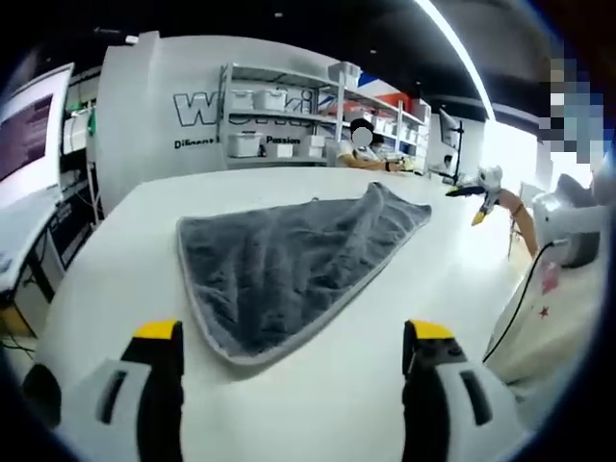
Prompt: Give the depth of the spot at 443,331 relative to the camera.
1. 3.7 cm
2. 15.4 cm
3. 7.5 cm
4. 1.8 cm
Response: 3

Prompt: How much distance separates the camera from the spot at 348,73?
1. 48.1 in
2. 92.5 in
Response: 2

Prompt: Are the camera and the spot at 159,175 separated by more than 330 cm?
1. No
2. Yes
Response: 1

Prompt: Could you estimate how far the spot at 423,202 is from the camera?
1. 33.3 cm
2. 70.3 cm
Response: 2

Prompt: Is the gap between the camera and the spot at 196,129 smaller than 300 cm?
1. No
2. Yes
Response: 2

